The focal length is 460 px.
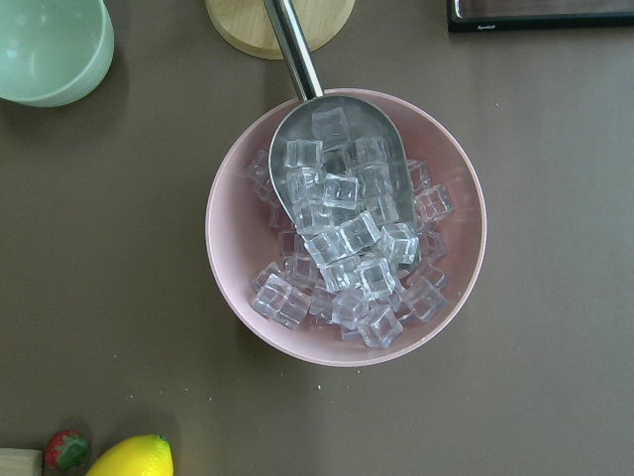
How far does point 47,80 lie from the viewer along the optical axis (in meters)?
0.447

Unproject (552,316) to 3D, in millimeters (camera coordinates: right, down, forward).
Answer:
(203, 69, 396)

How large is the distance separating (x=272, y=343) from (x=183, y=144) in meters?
0.229

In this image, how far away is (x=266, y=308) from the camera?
1.132 ft

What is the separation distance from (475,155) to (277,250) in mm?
200

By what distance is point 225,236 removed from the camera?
347 millimetres

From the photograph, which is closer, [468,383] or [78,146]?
[468,383]

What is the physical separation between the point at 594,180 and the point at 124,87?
0.453 metres

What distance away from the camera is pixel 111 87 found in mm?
455

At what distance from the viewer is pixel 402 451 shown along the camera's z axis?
391mm

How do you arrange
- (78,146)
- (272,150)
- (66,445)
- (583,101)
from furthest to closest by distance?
(78,146), (583,101), (66,445), (272,150)

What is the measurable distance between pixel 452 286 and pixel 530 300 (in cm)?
10.9

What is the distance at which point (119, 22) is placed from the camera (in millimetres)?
464

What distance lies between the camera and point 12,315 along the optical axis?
43.2cm

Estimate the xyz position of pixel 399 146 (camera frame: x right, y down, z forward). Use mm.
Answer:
(56, -62, 314)

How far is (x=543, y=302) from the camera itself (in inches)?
15.68

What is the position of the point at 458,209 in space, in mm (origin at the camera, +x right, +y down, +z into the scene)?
(108, -21, 353)

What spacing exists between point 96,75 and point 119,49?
6.0 cm

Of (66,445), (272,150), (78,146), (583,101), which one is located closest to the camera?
(272,150)

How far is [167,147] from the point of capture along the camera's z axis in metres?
0.443

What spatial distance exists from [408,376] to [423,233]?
0.128 metres

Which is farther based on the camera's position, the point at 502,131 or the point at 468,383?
the point at 502,131

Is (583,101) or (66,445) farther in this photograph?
(583,101)
